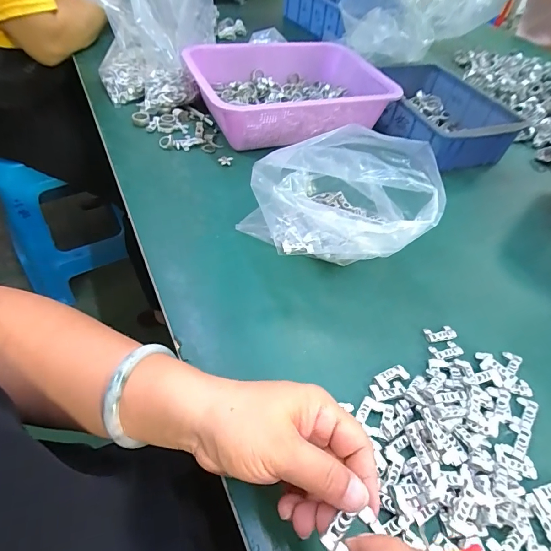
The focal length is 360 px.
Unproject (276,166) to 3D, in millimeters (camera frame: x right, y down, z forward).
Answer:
(1, -116, 386)

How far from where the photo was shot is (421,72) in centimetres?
68.5

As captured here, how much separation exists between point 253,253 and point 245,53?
1.307 feet

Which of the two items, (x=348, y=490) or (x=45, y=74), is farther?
(x=45, y=74)

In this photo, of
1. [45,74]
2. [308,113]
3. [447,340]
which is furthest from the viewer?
[45,74]

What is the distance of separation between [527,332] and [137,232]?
0.43 meters

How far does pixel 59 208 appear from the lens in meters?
1.19

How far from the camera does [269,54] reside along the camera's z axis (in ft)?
2.07

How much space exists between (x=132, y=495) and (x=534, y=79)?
0.97 meters

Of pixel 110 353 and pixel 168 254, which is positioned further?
pixel 168 254

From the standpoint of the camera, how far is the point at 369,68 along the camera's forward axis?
2.041 ft

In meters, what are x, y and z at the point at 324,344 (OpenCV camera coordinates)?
(0.046, 0.066, 0.344)

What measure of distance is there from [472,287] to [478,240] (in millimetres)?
87

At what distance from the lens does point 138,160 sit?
0.50 metres

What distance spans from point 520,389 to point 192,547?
304mm

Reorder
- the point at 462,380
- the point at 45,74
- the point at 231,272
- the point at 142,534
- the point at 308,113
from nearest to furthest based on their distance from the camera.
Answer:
the point at 142,534
the point at 462,380
the point at 231,272
the point at 308,113
the point at 45,74

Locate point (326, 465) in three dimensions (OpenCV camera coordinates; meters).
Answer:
(0.027, 0.101, 0.194)

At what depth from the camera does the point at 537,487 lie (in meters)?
0.27

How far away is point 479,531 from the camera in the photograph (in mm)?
251

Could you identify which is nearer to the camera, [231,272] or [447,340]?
[447,340]

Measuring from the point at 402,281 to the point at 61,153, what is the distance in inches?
31.35

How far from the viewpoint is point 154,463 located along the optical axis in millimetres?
284

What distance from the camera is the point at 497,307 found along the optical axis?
0.39 metres
